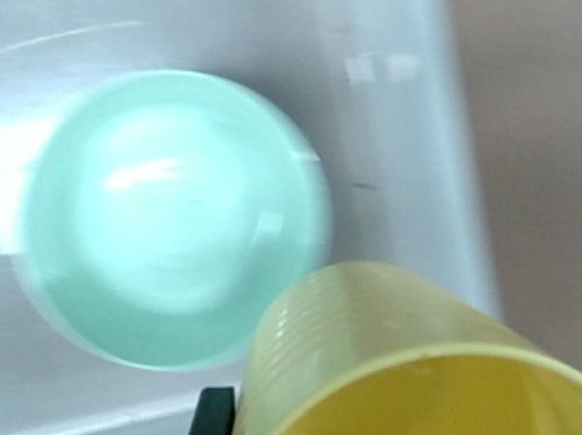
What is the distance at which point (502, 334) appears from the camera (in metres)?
0.14

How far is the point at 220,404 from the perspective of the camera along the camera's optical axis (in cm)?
15.4

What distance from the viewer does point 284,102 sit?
0.33 m

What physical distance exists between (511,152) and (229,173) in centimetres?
13.3

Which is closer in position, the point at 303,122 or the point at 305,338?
the point at 305,338

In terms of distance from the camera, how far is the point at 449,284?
27.0 centimetres

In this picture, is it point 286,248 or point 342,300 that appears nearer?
point 342,300

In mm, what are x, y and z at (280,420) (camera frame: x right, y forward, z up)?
(-2, 121, -33)

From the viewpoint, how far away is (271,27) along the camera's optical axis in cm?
32.3

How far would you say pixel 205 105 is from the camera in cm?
32.4

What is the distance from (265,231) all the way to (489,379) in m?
0.16

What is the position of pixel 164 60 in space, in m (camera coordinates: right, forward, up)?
(-0.056, 0.320, 0.070)

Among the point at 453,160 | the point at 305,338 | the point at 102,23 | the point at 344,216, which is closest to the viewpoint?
the point at 305,338

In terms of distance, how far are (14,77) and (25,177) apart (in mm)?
44

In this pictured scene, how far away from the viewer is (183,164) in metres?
0.33

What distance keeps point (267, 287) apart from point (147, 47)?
12.0cm

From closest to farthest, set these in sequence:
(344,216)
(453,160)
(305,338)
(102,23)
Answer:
(305,338) → (453,160) → (102,23) → (344,216)

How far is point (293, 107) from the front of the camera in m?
0.33

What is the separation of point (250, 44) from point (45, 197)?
11.2cm

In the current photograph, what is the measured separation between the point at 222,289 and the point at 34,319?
86mm

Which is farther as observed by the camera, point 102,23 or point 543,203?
point 543,203

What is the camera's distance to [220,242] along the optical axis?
1.096 ft

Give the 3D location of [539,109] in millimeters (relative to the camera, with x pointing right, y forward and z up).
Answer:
(117, 341, 51)
